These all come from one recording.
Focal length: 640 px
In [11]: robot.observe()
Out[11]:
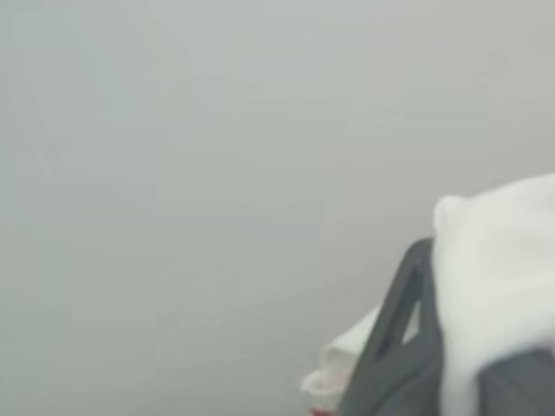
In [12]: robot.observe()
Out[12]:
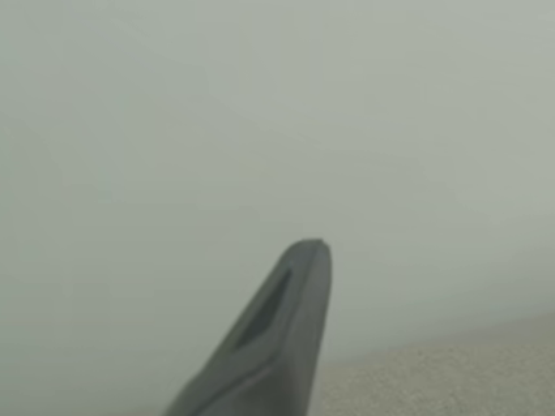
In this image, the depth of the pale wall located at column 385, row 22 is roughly 45.9 centimetres.
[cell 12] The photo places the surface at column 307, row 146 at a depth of 48.2 centimetres.
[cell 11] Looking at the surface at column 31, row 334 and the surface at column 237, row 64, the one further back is the surface at column 31, row 334.
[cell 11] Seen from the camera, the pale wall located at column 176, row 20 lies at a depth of 47.7 centimetres.
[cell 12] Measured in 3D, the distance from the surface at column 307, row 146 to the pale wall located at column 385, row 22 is 10.5 centimetres.
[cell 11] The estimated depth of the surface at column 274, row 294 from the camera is 56.6 centimetres.
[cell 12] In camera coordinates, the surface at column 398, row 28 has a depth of 46.1 centimetres.
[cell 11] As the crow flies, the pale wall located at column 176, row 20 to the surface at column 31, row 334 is 31.1 centimetres.
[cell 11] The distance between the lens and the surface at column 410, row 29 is 44.6 centimetres.
